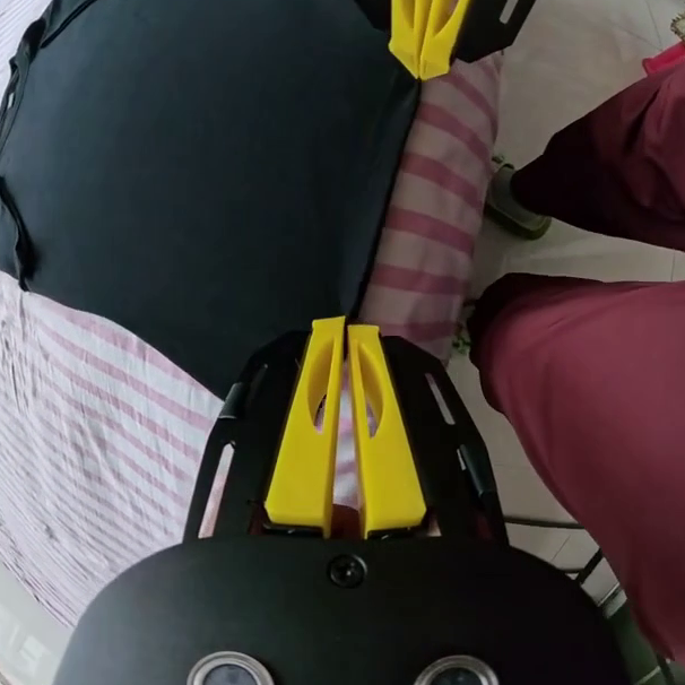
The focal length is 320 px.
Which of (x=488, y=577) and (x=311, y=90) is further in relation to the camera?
(x=311, y=90)

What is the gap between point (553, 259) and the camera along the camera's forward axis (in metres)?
0.66

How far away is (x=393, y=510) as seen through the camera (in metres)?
0.06

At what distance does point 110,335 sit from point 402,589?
1.050 ft

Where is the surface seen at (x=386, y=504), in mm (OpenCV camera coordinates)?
(10, 36, 66)

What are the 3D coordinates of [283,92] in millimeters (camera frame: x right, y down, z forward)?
(-38, -162, 167)

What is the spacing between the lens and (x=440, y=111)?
16.4cm

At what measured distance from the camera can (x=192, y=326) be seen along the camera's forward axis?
222mm

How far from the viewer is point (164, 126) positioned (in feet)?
0.63

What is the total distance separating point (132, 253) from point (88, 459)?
0.944 ft

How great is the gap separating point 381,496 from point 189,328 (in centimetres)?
20.4

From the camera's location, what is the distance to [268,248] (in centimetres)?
19.4

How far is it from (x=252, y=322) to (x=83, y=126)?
0.29m

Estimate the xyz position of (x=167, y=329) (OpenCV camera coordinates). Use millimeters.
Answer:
(-137, -9, 229)

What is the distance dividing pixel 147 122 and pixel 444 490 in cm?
30.9

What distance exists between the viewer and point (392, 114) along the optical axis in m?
0.16

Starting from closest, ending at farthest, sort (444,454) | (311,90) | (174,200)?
(444,454) → (311,90) → (174,200)

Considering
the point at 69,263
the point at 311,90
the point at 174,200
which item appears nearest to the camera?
the point at 311,90

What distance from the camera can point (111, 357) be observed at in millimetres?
264

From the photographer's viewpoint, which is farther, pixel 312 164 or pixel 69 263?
pixel 69 263

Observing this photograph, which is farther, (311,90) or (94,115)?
(94,115)

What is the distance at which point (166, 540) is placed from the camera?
1.018 ft

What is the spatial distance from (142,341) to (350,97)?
0.826 ft
